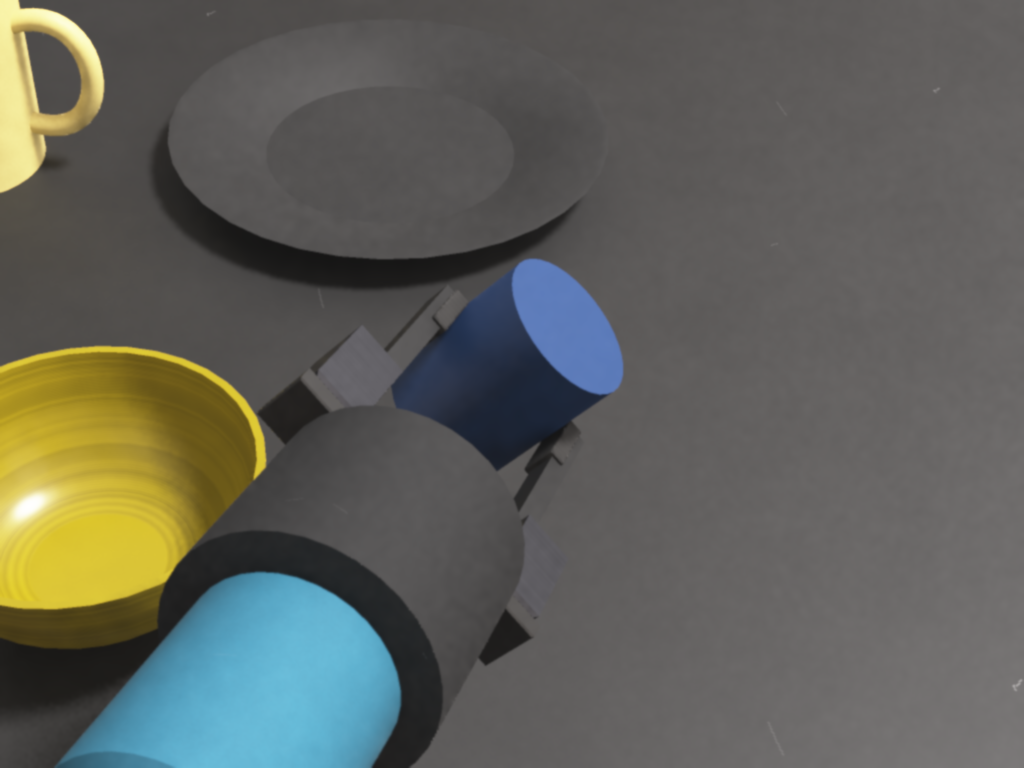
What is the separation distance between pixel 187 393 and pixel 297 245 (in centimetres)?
12.9

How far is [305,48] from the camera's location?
2.664 feet

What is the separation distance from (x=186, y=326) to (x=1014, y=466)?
34.8 centimetres

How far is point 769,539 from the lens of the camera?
583mm

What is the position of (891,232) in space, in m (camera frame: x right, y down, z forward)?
(0.181, -0.072, 0.735)

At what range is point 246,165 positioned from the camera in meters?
0.74

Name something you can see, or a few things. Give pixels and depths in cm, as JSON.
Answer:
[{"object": "mug", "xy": [21, 96], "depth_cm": 71.6}, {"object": "cylinder", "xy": [515, 363], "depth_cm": 44.9}]

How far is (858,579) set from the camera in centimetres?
57.0

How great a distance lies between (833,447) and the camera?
623mm

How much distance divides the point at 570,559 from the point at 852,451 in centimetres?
13.1

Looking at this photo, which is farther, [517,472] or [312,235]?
[312,235]

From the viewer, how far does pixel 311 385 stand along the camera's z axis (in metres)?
0.39

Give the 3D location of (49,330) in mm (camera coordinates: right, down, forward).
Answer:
(-196, -23, 656)

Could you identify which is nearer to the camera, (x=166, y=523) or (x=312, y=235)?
(x=166, y=523)

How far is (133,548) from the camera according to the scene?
561 millimetres

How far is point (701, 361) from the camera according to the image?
2.162ft

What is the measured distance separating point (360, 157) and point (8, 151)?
0.540 ft
